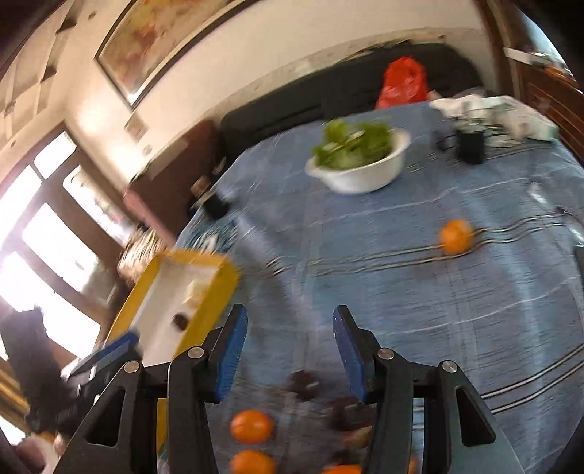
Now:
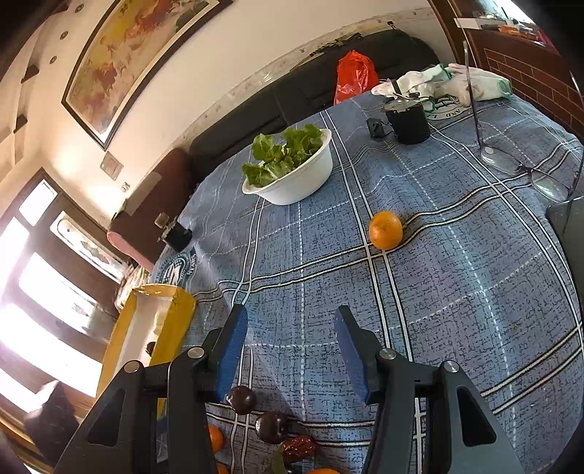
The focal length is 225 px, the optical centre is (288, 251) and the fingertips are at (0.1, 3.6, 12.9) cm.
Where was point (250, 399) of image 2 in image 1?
[316, 385]
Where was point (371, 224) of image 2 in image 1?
[447, 228]
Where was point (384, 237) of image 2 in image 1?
[454, 243]
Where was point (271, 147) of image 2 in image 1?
[345, 135]
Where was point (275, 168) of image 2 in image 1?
[343, 156]
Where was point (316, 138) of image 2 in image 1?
[387, 136]
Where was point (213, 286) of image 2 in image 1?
[264, 262]
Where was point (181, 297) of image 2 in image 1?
[225, 269]
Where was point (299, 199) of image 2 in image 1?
[366, 191]
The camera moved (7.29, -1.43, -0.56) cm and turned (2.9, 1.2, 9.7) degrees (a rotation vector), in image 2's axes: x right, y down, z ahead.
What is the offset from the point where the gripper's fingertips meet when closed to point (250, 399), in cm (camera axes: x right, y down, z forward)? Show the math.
Same point in image 1: (316, 385)
Lens distortion: too large to triangulate
Depth ≈ 16.4 cm
Right of the camera ≈ -3.4 cm
Down from the camera ≈ 13.0 cm
From the fingertips = (right, down, depth) − fingertips = (-3.4, 13.0, 16.4) − (0.1, 3.6, 12.9) = (-3.5, 9.4, 3.5) cm
Would closing now pinch that exact spot? no
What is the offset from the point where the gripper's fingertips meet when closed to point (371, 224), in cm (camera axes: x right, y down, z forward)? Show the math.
Same point in image 1: (447, 228)
Lens distortion: too large to triangulate
Depth ≈ 18.9 cm
Right of the camera ≈ 7.4 cm
Down from the camera ≈ -2.5 cm
From the fingertips = (right, down, depth) − fingertips = (7.4, -2.5, 18.9) − (0.1, 3.6, 12.9) = (7.3, -6.1, 6.0) cm
Would closing now pinch that exact spot? no
